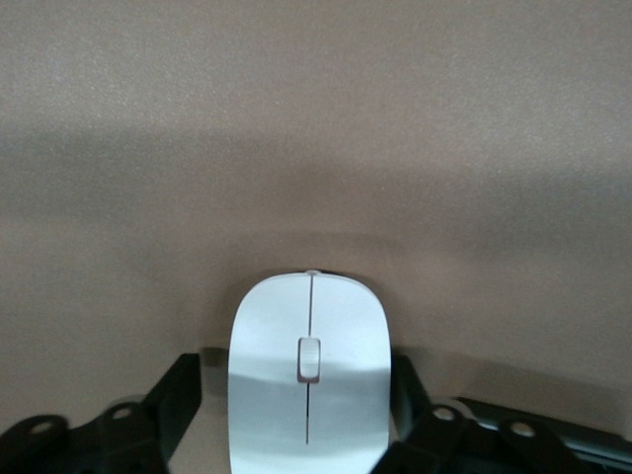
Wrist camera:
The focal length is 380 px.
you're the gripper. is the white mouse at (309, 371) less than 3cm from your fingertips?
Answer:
no
